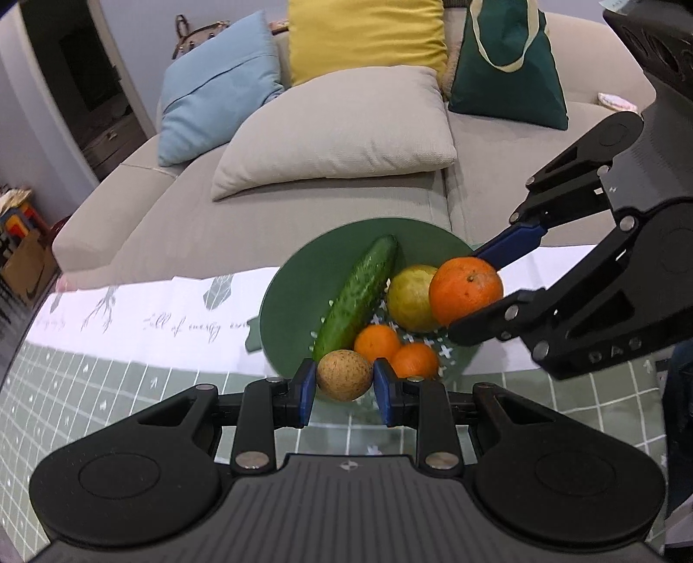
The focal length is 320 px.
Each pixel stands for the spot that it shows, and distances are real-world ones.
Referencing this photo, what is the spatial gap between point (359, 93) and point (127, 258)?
1.912ft

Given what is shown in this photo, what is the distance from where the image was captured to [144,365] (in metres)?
0.369

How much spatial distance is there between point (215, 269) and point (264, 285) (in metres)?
0.109

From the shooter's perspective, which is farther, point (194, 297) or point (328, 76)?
point (328, 76)

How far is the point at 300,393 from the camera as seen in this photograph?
11.3 cm

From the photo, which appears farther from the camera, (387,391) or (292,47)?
(292,47)

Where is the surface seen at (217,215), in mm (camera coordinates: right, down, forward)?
(-241, -138, 551)

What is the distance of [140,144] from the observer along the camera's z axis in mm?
2623

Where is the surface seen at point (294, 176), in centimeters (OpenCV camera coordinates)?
(-8.8, -18.7, 50.6)

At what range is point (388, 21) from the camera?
59.2cm

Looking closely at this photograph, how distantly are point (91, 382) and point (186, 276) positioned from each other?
0.239 metres

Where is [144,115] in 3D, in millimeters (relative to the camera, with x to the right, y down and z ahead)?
(-1743, -1492, 2062)

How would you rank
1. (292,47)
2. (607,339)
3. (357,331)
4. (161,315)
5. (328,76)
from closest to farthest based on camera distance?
(607,339)
(357,331)
(161,315)
(328,76)
(292,47)

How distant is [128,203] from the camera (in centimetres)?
70.3

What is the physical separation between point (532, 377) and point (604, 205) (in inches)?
7.54

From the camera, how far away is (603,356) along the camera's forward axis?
82mm

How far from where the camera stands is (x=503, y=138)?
0.510 m

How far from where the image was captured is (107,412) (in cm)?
32.8

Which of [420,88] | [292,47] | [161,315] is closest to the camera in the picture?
[161,315]

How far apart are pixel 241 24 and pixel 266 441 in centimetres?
111.4

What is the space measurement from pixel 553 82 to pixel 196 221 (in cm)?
75.9

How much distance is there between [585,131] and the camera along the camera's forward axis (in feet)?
1.600

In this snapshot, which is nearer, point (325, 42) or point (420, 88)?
point (420, 88)
